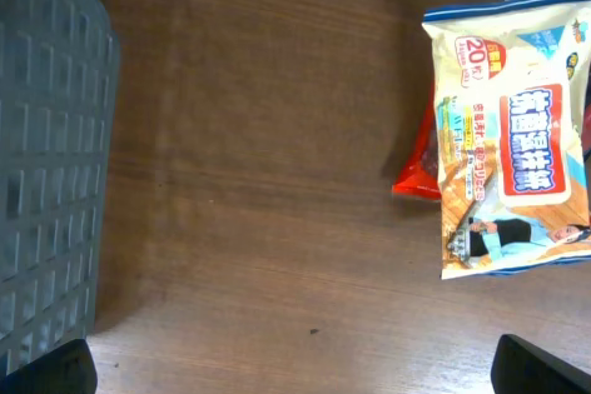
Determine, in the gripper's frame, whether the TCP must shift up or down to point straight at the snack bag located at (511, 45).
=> up
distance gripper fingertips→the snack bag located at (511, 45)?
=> 30.4 cm
